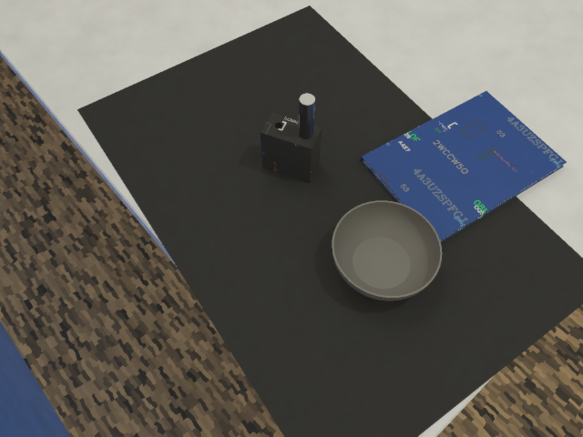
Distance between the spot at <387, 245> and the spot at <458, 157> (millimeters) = 150 millimetres
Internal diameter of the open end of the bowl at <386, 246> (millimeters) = 107 millimetres
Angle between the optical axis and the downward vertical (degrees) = 31 deg
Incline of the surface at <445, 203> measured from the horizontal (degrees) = 0 deg
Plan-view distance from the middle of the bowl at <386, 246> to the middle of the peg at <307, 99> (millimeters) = 148 millimetres
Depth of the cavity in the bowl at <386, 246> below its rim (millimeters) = 35 millimetres
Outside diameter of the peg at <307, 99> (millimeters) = 16 millimetres
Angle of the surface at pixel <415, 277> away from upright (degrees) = 49 deg
